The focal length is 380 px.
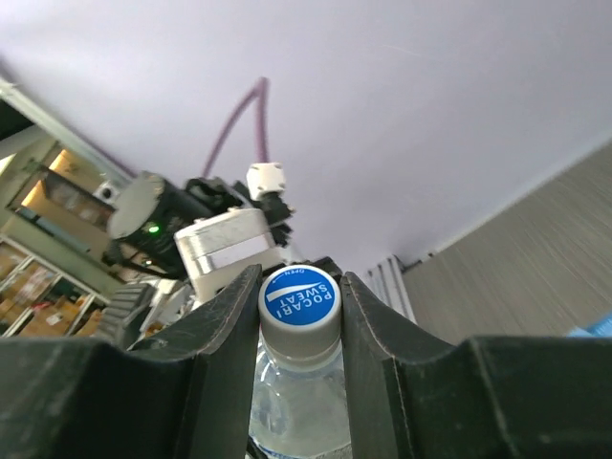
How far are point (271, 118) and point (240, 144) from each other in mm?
86

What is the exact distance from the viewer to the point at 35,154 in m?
4.415

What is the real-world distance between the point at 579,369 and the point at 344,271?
924 mm

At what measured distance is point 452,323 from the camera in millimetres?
674

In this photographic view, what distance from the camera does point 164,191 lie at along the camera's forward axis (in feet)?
0.842

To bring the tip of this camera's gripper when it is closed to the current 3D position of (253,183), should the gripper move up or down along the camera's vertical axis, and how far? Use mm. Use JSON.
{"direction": "up", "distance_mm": 45}

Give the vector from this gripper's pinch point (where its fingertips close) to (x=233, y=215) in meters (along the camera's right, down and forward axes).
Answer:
(-0.036, -0.025, 0.050)

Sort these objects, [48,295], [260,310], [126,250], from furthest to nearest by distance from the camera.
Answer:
[48,295] > [126,250] > [260,310]

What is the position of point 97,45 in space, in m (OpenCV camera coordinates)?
(-0.379, -0.330, 0.667)

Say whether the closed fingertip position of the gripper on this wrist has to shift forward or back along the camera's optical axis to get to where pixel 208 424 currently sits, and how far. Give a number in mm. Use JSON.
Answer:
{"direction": "back", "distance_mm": 79}

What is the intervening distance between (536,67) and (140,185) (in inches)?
28.79

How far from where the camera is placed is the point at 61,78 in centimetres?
70.0

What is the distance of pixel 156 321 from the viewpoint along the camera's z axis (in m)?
0.711

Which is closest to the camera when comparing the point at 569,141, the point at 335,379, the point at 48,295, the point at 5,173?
the point at 335,379

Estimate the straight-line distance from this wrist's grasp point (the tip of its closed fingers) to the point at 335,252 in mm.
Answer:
773

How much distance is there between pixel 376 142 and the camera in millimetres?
766

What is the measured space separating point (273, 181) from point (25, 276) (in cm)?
407.1

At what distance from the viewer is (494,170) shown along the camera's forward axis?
0.795 metres

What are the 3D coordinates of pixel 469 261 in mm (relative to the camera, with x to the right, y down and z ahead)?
(321, 64, 740)

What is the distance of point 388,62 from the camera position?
68.2 centimetres

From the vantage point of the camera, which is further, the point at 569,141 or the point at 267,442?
the point at 569,141

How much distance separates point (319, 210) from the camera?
855 mm

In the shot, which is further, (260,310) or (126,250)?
(126,250)

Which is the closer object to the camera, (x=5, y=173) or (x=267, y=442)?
(x=267, y=442)

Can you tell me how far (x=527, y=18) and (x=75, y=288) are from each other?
14.046ft

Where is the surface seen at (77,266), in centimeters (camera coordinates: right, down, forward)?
(-264.5, 43.0, 427.9)

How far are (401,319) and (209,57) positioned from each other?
0.704 metres
